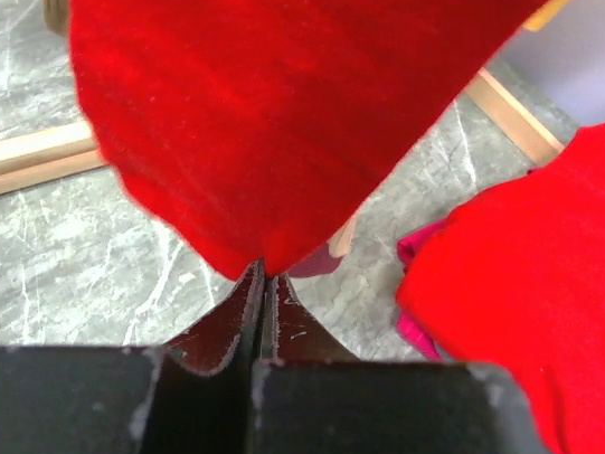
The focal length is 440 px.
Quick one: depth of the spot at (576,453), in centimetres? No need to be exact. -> 21 centimetres.
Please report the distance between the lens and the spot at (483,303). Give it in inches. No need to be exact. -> 9 inches.
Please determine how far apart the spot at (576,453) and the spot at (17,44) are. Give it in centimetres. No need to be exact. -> 44 centimetres.
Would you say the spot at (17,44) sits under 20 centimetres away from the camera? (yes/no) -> No.
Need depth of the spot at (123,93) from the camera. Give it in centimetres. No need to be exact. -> 13 centimetres.
